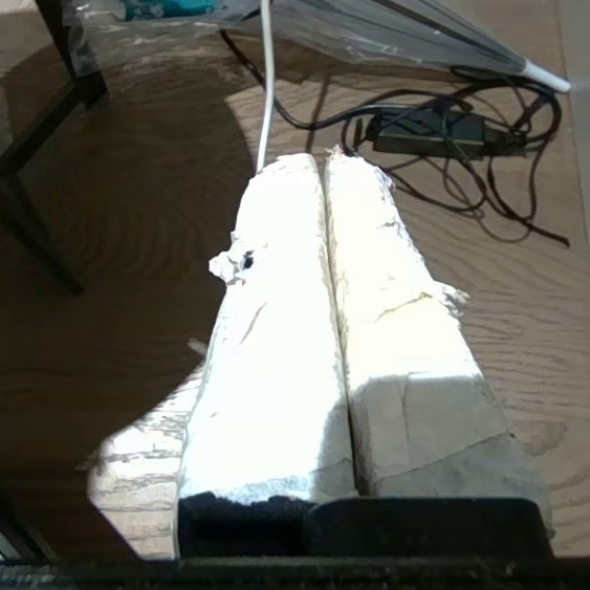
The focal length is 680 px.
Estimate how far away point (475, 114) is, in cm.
57.9
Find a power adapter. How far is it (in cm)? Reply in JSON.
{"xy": [414, 133], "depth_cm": 56.5}
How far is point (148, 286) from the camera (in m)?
0.532
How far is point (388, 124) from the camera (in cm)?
56.9
